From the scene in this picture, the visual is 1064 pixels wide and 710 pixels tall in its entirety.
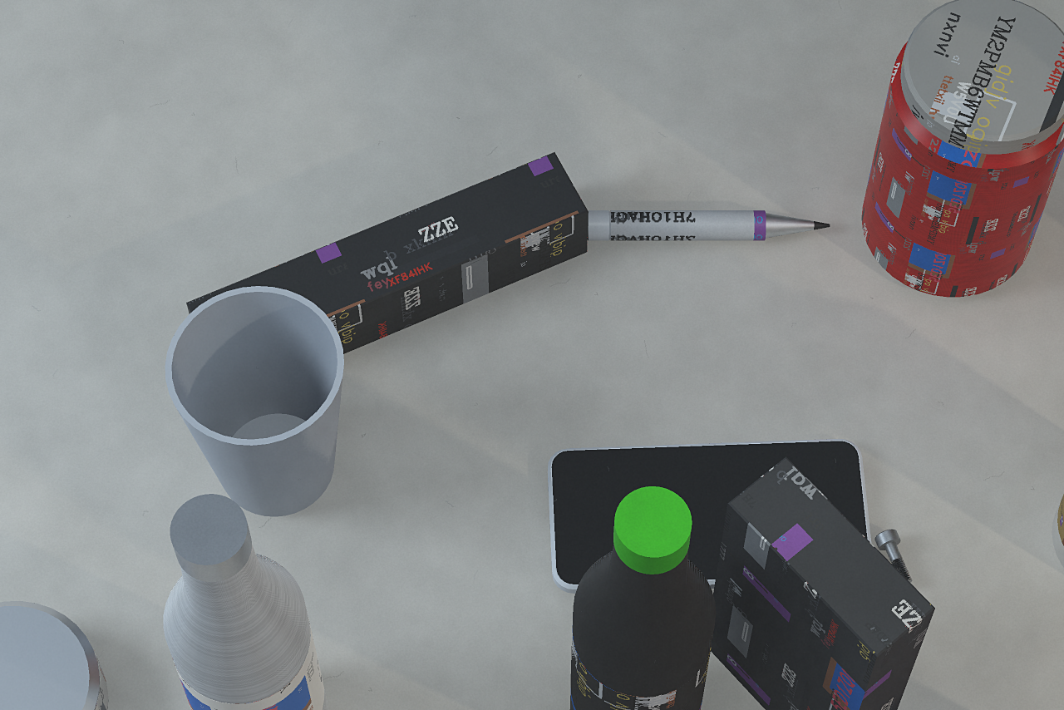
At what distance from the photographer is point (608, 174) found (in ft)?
4.322

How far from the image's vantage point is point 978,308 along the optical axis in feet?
4.200

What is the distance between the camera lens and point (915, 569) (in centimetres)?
121.5

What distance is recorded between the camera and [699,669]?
1.069m

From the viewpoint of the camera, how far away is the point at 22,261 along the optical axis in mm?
1295

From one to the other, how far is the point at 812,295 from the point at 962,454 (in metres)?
0.113

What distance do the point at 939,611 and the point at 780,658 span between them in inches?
4.79

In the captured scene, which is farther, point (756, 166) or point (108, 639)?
point (756, 166)

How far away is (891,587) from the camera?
3.383 feet

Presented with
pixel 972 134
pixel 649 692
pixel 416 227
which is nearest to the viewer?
pixel 649 692

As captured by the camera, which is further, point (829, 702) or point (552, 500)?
point (552, 500)

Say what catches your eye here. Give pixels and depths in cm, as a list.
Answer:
- box [437,253]: 124.7 cm
- bolt [890,546]: 121.1 cm

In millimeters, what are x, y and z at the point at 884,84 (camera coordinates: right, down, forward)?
(187, -144, 1343)

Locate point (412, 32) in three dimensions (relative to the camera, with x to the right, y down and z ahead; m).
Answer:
(-0.064, -0.174, 1.359)

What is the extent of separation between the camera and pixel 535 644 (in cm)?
119.8

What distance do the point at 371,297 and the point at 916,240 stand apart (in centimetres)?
26.9

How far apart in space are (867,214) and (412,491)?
0.887ft

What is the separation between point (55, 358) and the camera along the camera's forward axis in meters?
1.269
